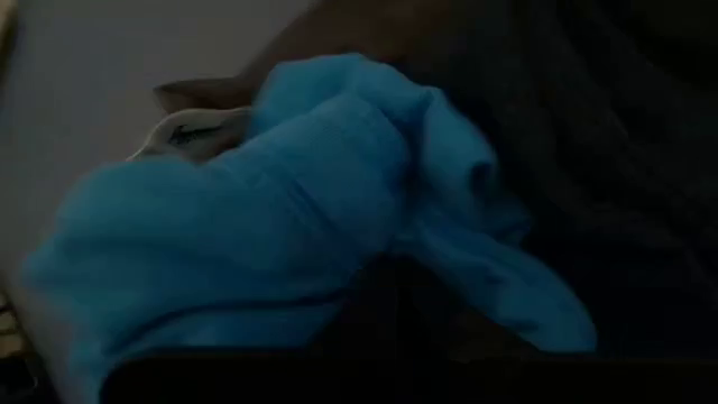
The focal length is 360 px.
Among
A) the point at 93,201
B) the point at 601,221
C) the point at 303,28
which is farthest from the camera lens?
the point at 303,28

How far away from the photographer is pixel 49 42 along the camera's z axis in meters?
0.33

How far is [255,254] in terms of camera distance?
0.326 feet

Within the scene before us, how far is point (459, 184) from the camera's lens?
0.11m

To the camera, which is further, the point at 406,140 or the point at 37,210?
the point at 37,210

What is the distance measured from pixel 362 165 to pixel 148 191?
0.06 metres

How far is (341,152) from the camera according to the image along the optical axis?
0.352 feet

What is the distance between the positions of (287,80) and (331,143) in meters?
0.04

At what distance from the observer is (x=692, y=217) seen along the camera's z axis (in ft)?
0.37

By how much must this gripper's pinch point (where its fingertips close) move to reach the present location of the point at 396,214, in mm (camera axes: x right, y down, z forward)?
(0, -15, 3)

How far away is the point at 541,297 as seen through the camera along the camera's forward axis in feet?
0.35

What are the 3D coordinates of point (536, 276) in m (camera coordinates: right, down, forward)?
(0.053, 0.022, 0.108)

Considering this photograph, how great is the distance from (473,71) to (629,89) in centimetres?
5.3

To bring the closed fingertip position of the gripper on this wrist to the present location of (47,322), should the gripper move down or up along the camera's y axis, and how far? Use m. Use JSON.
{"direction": "down", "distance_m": 0.090}

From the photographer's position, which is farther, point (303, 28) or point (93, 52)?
point (93, 52)

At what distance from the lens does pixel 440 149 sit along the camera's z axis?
11.0cm

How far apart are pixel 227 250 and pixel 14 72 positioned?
43.6 cm

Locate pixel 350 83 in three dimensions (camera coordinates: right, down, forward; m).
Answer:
(-0.004, -0.041, 0.122)

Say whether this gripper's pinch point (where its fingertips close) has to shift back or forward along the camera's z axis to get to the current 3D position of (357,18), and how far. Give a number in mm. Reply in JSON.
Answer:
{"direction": "forward", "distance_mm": 64}

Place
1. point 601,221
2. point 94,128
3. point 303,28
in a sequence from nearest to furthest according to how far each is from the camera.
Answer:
point 601,221
point 303,28
point 94,128

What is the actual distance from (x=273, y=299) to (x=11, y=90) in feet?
1.47

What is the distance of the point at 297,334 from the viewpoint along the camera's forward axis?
0.333 feet

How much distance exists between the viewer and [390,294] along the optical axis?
0.08 meters

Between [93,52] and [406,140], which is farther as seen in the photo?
[93,52]

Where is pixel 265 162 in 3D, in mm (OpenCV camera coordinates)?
(-27, -12, 103)

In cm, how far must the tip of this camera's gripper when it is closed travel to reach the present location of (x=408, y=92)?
5.5

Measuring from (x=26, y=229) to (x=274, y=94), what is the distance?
0.38 m
